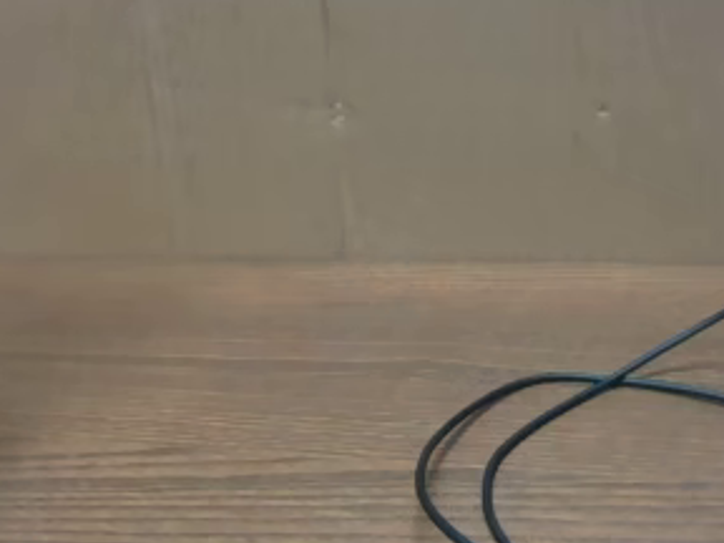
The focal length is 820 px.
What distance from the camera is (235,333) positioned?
0.55m

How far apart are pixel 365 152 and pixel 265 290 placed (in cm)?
12.7

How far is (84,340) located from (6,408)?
0.08 meters

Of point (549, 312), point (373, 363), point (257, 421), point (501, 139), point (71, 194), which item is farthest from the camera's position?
point (71, 194)

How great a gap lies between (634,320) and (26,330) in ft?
1.38

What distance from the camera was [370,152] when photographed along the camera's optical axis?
0.61 metres

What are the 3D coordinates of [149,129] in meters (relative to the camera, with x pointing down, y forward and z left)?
(-0.110, 0.637, 0.165)

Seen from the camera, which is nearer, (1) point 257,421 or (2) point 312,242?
(1) point 257,421

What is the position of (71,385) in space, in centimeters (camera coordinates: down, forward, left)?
(7.1, 50.6, 18.1)

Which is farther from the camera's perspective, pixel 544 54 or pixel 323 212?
pixel 323 212

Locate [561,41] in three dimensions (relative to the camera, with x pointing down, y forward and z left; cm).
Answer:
(-15.4, 55.0, -13.4)

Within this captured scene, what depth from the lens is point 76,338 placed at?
1.846 feet

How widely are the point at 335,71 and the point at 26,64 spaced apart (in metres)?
0.25

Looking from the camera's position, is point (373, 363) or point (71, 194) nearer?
point (373, 363)

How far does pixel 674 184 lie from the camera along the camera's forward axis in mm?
572

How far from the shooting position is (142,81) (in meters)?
0.62

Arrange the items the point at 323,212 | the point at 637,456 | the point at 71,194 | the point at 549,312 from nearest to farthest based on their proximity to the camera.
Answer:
the point at 637,456
the point at 549,312
the point at 323,212
the point at 71,194

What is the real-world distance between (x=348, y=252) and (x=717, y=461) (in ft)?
1.08

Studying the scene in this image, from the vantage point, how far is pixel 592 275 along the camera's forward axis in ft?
1.94

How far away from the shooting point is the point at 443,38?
565 millimetres

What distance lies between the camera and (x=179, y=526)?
1.243 ft

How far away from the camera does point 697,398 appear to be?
441mm

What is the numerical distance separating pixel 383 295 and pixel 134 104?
24.4 centimetres
